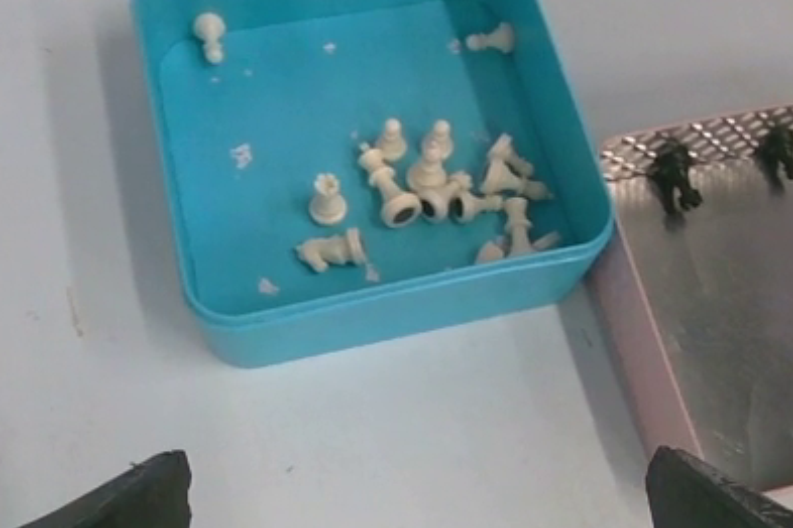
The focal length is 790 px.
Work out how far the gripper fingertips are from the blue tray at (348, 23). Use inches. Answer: 13.2
